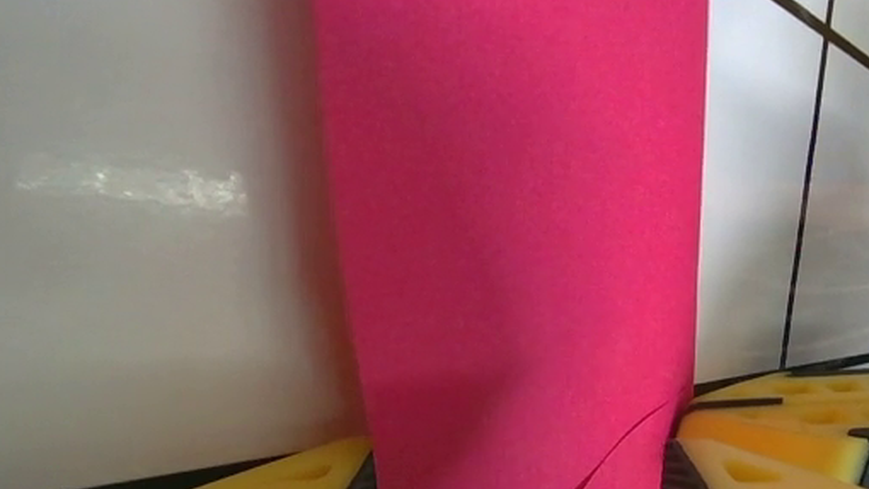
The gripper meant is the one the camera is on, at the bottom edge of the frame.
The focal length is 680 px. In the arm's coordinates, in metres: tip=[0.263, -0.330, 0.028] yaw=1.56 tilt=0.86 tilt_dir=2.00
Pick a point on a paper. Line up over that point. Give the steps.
Paper: at (510, 36)
Going straight down, the gripper lands at: (471, 441)
Error right in the picture: about 0.008 m
Error up in the picture: about 0.061 m
Picture right, in the arm's axes = (cos(yaw), sin(yaw)) = (cos(1.56), sin(1.56)) = (0.011, 1.000)
Picture up, in the arm's axes = (-sin(yaw), cos(yaw)) = (-1.000, 0.011)
Move = error right * picture right + error up * picture up = 0.008 * (0.011, 1.000) + 0.061 * (-1.000, 0.011) = (-0.061, 0.009) m
Target = tip + move = (0.263, -0.330) + (-0.061, 0.009) = (0.202, -0.321) m
Length of the move = sqrt((-0.061)^2 + 0.009^2) = 0.062 m
Already lined up (within 0.02 m)? 0.062 >= 0.02, so no
